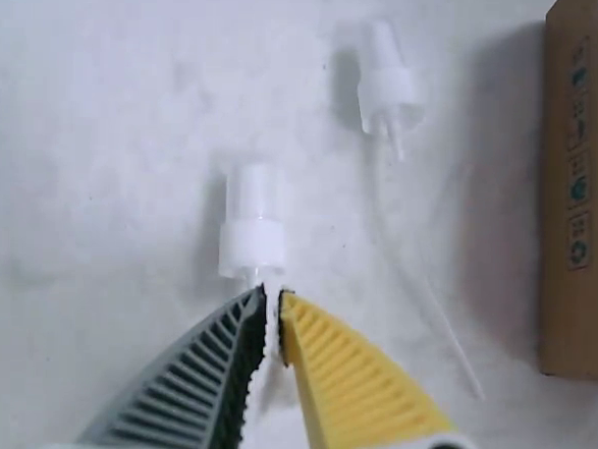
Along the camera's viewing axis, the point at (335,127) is 18.4 cm out.
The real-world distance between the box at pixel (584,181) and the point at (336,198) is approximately 8.4 cm.
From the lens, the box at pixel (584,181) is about 15.3 cm away.
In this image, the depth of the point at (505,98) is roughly 19.3 cm.
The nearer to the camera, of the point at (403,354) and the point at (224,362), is the point at (224,362).
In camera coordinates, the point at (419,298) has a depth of 16.7 cm.
